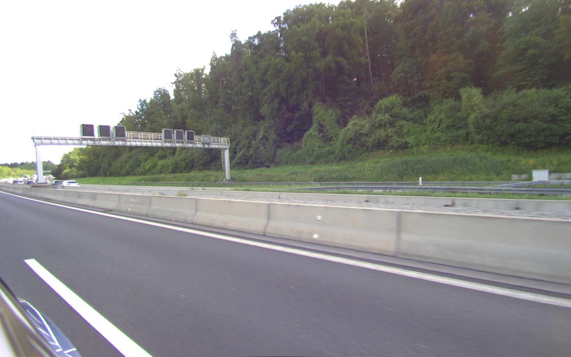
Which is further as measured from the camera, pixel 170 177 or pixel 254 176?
pixel 170 177

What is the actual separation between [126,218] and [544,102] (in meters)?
42.6

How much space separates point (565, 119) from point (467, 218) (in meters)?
40.4

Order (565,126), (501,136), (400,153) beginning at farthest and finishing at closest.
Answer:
(400,153) → (501,136) → (565,126)

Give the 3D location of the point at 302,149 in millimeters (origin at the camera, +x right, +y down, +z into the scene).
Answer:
(4038, -5167, 56110)

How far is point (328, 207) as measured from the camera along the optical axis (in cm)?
820

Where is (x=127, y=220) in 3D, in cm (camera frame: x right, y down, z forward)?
(-580, 159, 1122)

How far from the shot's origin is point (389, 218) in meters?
5.84

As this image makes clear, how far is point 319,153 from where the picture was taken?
53.1 metres

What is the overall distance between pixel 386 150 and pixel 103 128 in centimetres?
4036

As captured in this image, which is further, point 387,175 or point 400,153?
point 400,153

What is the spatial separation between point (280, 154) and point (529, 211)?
2164 inches

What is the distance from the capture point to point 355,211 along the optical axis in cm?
630

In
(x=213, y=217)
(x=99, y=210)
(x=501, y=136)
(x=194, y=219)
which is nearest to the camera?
(x=213, y=217)

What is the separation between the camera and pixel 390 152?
148 feet

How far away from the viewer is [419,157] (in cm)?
4098

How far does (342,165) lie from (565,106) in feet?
88.5

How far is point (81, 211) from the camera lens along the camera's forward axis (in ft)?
51.3

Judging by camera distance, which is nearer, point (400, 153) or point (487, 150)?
point (487, 150)

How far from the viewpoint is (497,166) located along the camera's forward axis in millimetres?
31329

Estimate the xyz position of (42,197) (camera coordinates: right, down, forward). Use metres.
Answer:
(-21.88, 1.75, 27.19)

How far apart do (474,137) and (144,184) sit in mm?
74263

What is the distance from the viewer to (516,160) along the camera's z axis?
104ft
